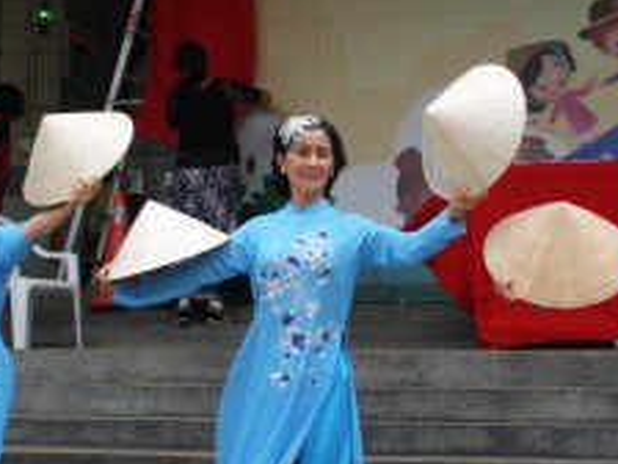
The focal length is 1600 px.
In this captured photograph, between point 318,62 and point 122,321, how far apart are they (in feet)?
6.63

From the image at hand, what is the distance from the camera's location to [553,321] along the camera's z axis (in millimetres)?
7201

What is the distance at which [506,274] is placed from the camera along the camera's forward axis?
156 inches

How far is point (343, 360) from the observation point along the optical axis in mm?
4389

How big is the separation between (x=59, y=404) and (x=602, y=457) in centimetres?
229

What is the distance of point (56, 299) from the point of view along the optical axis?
9.33 metres

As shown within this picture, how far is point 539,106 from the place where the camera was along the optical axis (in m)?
9.12

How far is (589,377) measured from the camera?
6.43 metres

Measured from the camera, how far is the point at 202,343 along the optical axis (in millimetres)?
7827

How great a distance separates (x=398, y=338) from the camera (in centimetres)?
818

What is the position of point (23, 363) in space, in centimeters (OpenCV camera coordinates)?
(-128, 59, 717)

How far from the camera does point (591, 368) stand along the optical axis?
21.1 ft

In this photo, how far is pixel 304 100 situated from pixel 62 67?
2837 mm

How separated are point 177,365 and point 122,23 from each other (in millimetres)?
5494

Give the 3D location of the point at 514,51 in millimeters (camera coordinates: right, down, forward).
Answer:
(1179, -1036, 9258)

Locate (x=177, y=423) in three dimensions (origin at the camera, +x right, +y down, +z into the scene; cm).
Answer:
(-51, 74, 617)

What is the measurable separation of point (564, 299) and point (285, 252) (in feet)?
2.73
